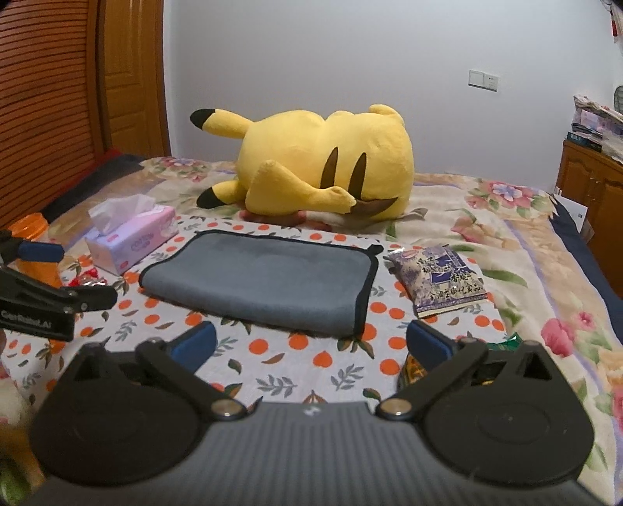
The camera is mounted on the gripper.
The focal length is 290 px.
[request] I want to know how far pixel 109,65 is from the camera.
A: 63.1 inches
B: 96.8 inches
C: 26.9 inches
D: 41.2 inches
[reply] D
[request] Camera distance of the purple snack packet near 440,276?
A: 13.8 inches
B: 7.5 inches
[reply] A
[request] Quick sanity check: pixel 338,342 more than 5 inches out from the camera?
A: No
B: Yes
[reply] B
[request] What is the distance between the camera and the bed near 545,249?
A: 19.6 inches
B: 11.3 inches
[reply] A
